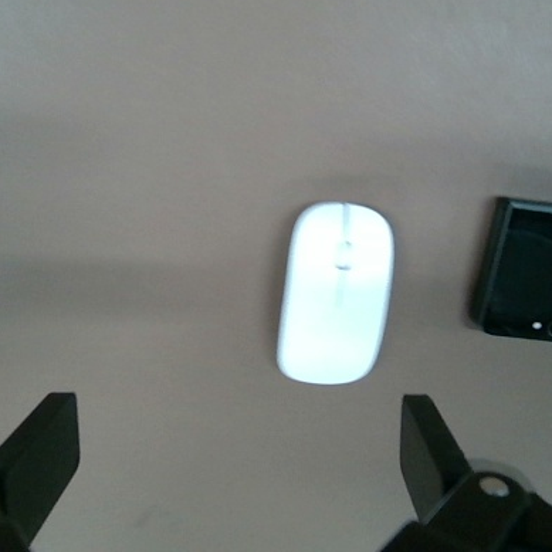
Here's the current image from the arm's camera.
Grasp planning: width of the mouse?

2.3in

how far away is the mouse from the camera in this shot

12.0in

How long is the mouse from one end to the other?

4.3in

